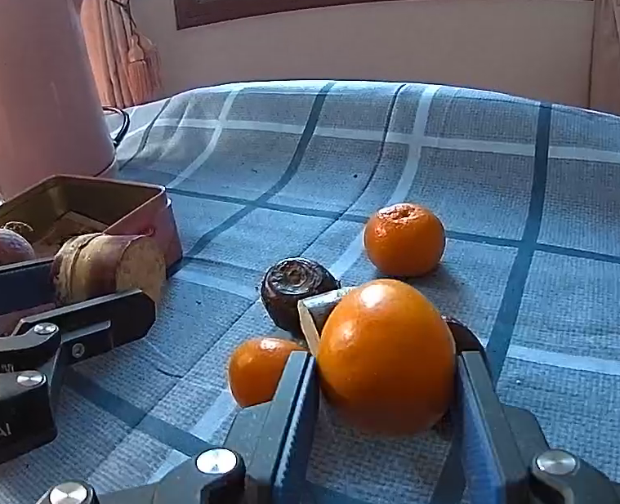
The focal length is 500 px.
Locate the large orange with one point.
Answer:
(388, 357)

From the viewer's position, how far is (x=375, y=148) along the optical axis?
1.379 feet

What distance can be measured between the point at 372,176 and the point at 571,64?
6.699 ft

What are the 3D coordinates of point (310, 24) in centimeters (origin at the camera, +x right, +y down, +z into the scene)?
(-1.2, -63.8, 131.0)

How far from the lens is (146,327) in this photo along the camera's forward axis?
17.5cm

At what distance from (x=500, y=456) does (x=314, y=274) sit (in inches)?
7.51

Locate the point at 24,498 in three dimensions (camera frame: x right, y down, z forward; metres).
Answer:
(-0.129, 0.107, 0.175)

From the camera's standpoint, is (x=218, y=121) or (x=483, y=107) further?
(x=218, y=121)

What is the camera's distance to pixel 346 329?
114 mm

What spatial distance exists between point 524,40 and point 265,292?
1907 millimetres

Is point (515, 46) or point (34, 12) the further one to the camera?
point (515, 46)

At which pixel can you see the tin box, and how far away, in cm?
[90,198], 37.9 cm

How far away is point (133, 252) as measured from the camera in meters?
0.181

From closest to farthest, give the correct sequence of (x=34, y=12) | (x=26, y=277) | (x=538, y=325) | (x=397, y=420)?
(x=397, y=420)
(x=26, y=277)
(x=538, y=325)
(x=34, y=12)

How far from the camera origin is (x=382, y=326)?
4.37 inches

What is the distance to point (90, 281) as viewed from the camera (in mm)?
176

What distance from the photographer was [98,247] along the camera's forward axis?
18.1 cm

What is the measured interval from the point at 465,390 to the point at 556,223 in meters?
0.266

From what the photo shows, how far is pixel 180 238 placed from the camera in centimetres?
33.9
